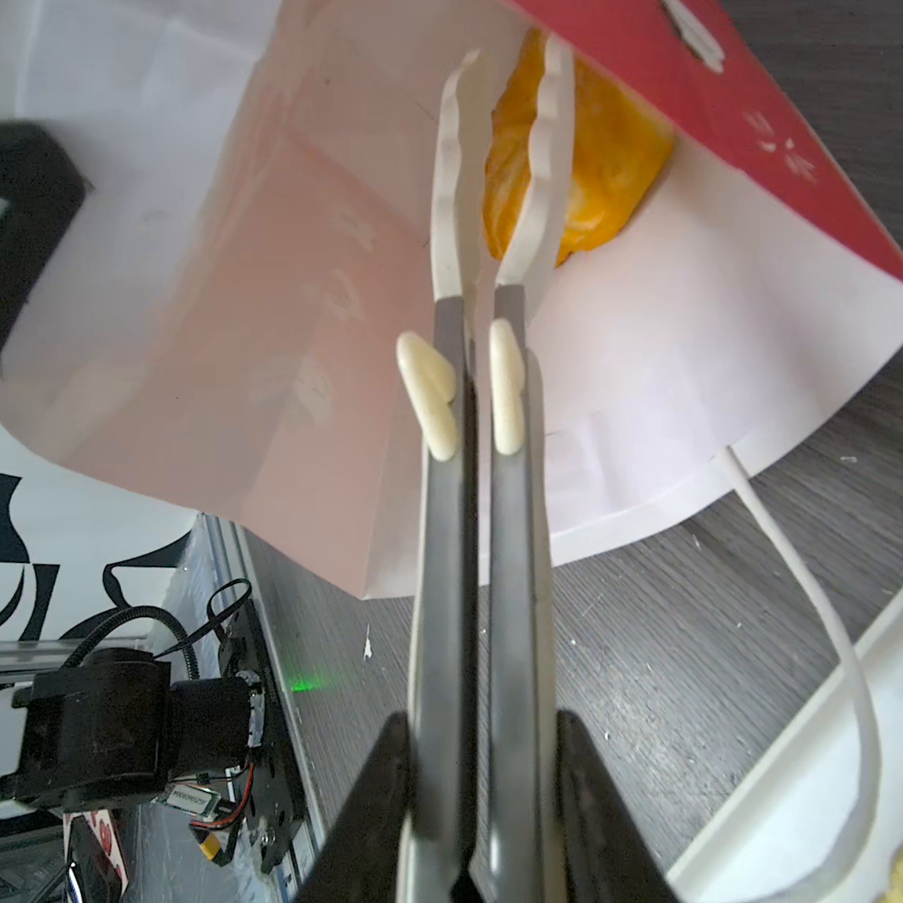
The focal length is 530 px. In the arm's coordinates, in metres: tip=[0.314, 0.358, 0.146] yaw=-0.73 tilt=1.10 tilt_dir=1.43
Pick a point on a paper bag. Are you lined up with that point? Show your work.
Paper bag: pixel (236, 89)
Where the gripper would land, going straight down: (762, 697)
Offset right in the image ≈ -0.021 m
Offset up in the image ≈ 0.125 m
Image right, in the arm's axes = (cos(yaw), sin(yaw)) = (cos(-0.73), sin(-0.73)) = (0.745, -0.667)
Image up, in the arm's axes = (-sin(yaw), cos(yaw)) = (0.667, 0.745)
Move = offset right × image right + offset up × image up = -0.021 × (0.745, -0.667) + 0.125 × (0.667, 0.745) = (0.068, 0.107) m
New position = tip + move = (0.314, 0.358) + (0.068, 0.107) = (0.382, 0.465) m
Length of the move = √(0.068² + 0.107²) = 0.127 m
Lined up (within 0.02 m)? 0.127 ≥ 0.02, so no
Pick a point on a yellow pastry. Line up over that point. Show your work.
Yellow pastry: pixel (623, 171)
Where the gripper would land, going straight down: (762, 697)
Offset right in the image ≈ 0.001 m
Offset up in the image ≈ 0.181 m
Image right, in the arm's axes = (cos(yaw), sin(yaw)) = (cos(-0.73), sin(-0.73)) = (0.745, -0.667)
Image up, in the arm's axes = (-sin(yaw), cos(yaw)) = (0.667, 0.745)
Move = offset right × image right + offset up × image up = 0.001 × (0.745, -0.667) + 0.181 × (0.667, 0.745) = (0.121, 0.134) m
New position = tip + move = (0.314, 0.358) + (0.121, 0.134) = (0.435, 0.492) m
Length of the move = √(0.121² + 0.134²) = 0.181 m
Lined up to begin with (within 0.02 m)? 0.181 ≥ 0.02, so no
